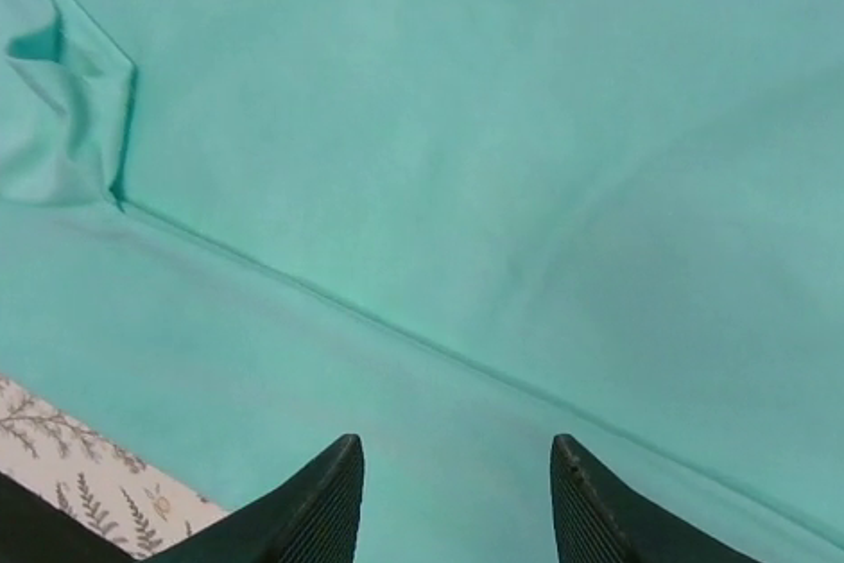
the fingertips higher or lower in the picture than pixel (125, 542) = higher
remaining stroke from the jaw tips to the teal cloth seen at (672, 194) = 0.110 m
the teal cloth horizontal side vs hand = right
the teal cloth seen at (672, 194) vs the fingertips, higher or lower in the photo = higher
